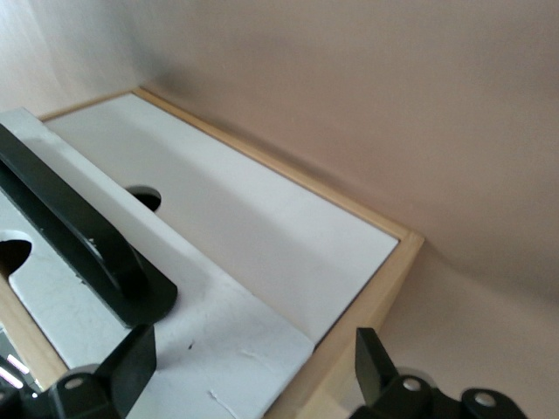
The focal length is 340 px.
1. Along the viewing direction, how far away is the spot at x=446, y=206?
19.9 centimetres
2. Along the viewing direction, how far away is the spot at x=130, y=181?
24.3 centimetres
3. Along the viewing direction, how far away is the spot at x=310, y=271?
19.7 centimetres
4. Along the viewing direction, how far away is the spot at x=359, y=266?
20.2 centimetres
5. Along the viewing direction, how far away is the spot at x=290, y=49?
21.3 centimetres
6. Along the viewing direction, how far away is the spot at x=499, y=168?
16.9 centimetres
